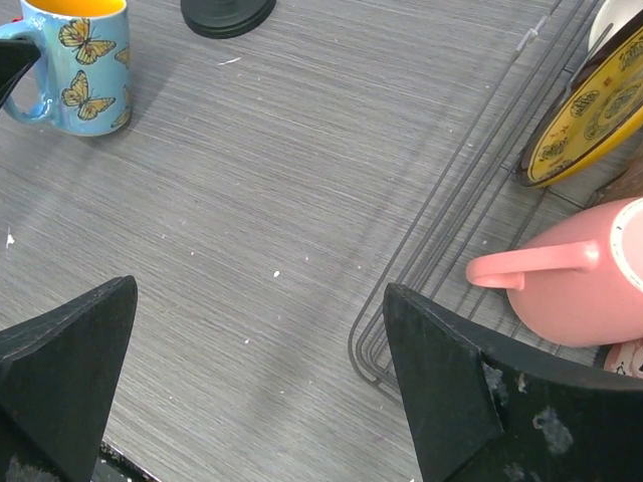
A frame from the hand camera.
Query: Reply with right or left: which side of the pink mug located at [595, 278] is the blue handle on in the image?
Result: left
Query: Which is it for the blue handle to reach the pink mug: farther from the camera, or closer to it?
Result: closer
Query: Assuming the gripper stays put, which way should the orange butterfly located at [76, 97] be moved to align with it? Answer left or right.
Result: right
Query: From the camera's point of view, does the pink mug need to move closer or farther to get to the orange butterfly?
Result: farther
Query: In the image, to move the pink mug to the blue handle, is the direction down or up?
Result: up
